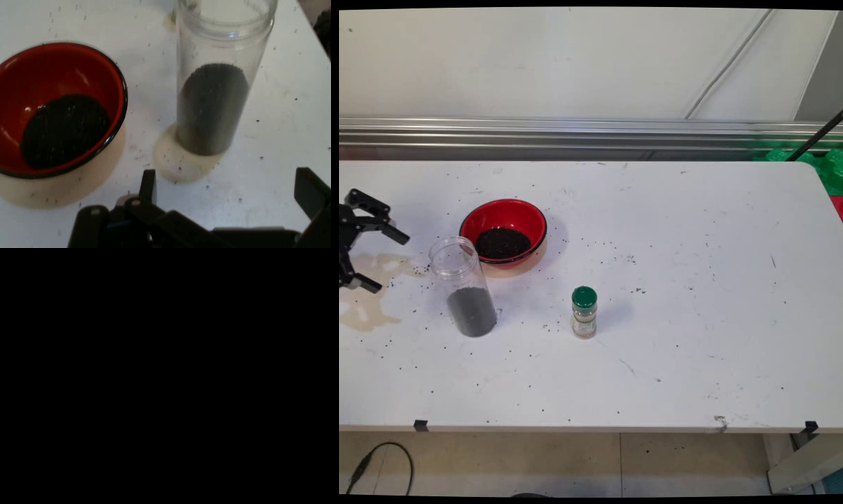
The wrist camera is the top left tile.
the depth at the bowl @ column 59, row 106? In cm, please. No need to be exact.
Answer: Looks like 37 cm.
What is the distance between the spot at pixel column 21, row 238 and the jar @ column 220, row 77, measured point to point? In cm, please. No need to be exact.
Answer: That's roughly 24 cm.
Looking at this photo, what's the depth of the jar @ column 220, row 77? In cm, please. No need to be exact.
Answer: It's roughly 21 cm from the lens.
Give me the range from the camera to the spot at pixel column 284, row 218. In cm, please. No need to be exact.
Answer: 30 cm or so.
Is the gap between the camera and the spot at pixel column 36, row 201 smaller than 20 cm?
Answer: no
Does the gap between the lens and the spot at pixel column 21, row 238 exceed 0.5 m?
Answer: no
